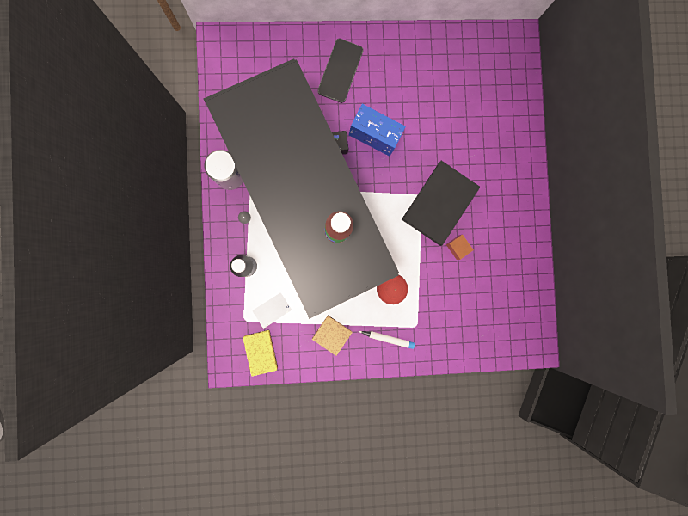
Operator: How far away from the viewer does the point at (237,264) sit (inches)? Reply in plain English.
Robot: The camera is separated from the point at (237,264) by 38.3 in.
Operator: How far away from the viewer does the bottle at (338,226) sit (inches)? Reply in plain English.
Robot: The camera is separated from the bottle at (338,226) by 26.5 in.
Operator: How far away from the viewer does the sponge at (260,353) sit (inches)? Reply in plain English.
Robot: The camera is separated from the sponge at (260,353) by 41.7 in.
Operator: How far away from the viewer does the point at (425,313) sit (inches)? Reply in plain English.
Robot: The camera is separated from the point at (425,313) by 43.9 in.
Operator: How far away from the viewer does the can at (223,169) sit (inches)? Reply in plain English.
Robot: The camera is separated from the can at (223,169) by 38.9 in.
Operator: How far away from the viewer does the point at (398,127) sit (inches)? Reply in plain English.
Robot: The camera is separated from the point at (398,127) by 41.4 in.
